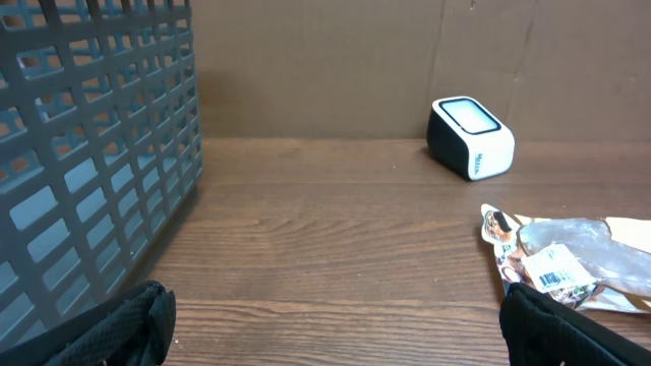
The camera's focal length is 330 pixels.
the packet lateral offset from the fingertips (cm; positive means right): 22.7
the packet ahead of fingertips along the gripper's pointing direction (cm): 16.3
